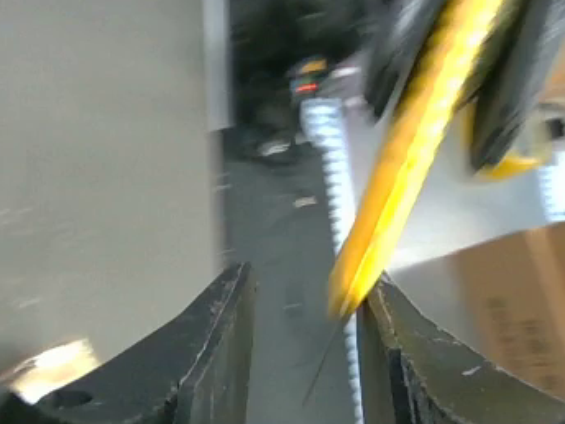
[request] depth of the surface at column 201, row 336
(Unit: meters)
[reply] 0.099 meters
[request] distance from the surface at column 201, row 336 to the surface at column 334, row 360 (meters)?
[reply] 0.420 meters
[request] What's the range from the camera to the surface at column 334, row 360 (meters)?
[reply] 0.504 meters
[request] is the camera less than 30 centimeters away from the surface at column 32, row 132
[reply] no
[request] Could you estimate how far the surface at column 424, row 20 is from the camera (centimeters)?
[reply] 10.6 centimeters
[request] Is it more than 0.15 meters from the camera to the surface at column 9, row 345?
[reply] yes
